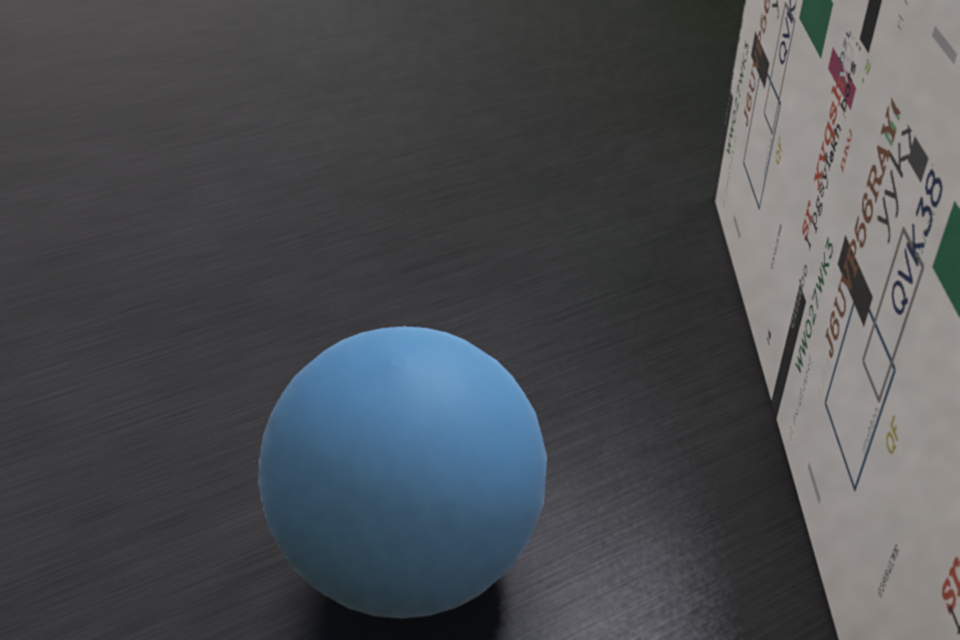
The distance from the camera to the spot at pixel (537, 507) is 236 millimeters.
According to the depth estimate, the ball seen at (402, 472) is 214 millimeters from the camera.
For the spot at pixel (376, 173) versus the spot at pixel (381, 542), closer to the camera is the spot at pixel (381, 542).
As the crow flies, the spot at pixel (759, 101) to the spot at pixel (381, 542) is 200 millimeters.
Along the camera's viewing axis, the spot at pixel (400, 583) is 220 millimeters out.
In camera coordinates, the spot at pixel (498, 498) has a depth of 222 millimeters.
